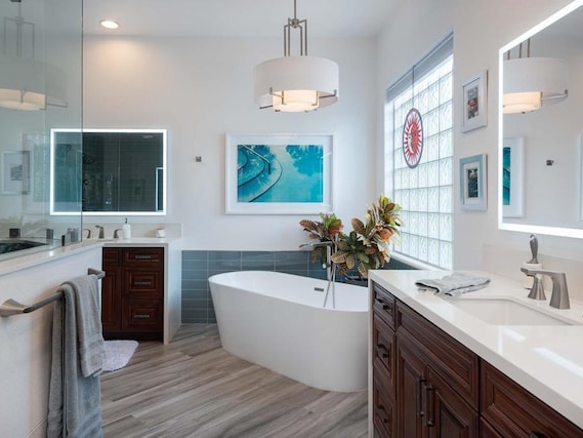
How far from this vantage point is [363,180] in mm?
4105

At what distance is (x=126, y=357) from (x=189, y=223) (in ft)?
4.82

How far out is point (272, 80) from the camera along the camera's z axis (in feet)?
7.06

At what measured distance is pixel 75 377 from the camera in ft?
4.65

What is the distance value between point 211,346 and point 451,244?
7.35 ft

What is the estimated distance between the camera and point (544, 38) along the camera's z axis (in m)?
1.61

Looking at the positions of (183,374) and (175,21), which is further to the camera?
(175,21)

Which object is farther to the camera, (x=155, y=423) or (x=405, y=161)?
(x=405, y=161)

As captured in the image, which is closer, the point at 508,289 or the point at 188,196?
the point at 508,289

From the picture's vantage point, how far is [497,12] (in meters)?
1.96

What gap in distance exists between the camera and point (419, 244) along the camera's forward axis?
326 centimetres

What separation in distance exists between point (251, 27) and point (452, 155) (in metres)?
2.43

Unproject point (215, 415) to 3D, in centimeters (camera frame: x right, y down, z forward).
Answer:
(-47, 122, 228)

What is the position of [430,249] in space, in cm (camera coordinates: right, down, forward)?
(113, 25, 304)

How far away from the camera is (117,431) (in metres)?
2.09

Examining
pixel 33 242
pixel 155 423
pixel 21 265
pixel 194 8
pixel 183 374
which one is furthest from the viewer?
pixel 194 8

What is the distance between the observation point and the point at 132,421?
86.5 inches

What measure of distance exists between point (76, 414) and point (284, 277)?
100 inches

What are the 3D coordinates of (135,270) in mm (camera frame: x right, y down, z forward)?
(-1480, 486, 3477)

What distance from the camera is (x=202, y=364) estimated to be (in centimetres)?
301

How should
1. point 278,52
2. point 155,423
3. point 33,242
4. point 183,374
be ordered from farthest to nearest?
point 278,52, point 183,374, point 155,423, point 33,242

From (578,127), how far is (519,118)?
39cm

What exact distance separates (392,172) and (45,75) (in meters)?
3.05
